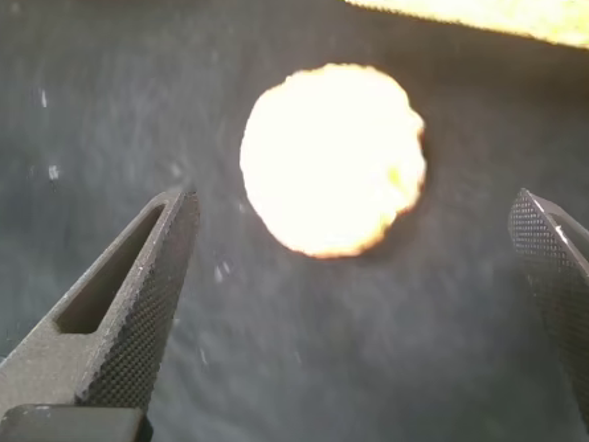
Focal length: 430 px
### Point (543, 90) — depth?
18.1 cm.

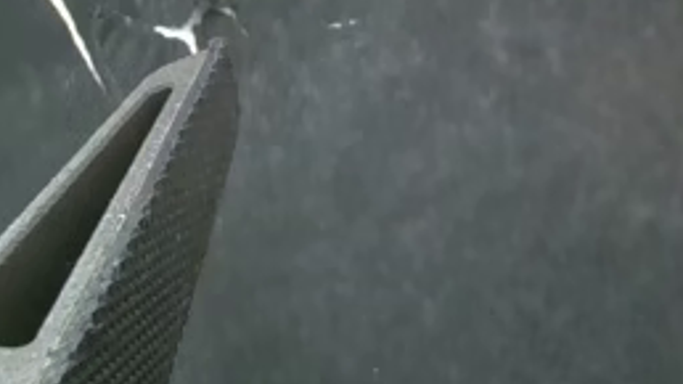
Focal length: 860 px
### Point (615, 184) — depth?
26.5 cm.

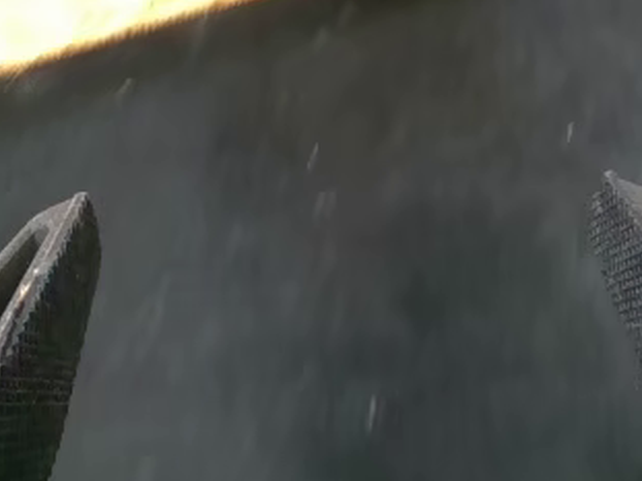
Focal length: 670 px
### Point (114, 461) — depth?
24.6 cm.

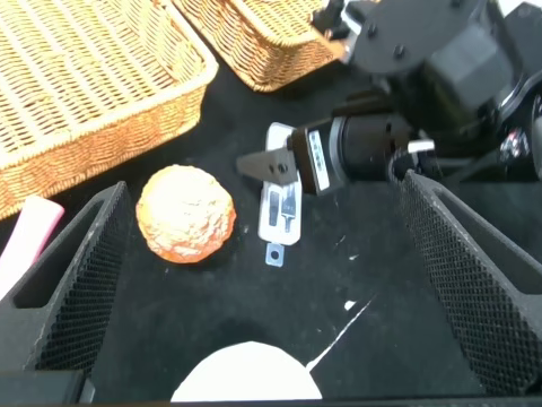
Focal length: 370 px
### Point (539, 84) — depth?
19.4 cm.

